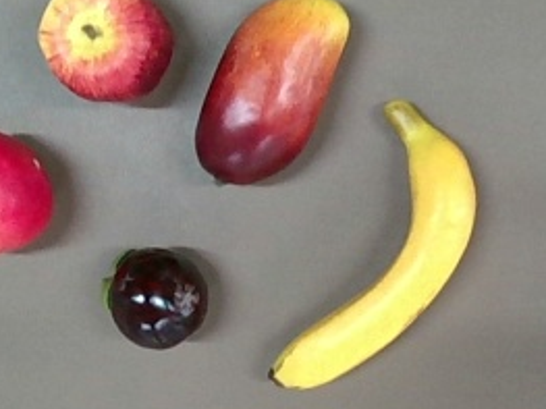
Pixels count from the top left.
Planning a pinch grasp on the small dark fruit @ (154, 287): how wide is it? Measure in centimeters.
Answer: roughly 5.9 cm
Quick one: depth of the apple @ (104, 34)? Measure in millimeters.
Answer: Looks like 437 mm.
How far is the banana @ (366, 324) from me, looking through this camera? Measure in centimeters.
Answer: Estimated at 48.8 cm.
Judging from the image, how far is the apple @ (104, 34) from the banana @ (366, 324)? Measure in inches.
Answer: Roughly 8.7 in.
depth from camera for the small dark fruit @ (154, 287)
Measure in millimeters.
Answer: The camera is 473 mm from the small dark fruit @ (154, 287).
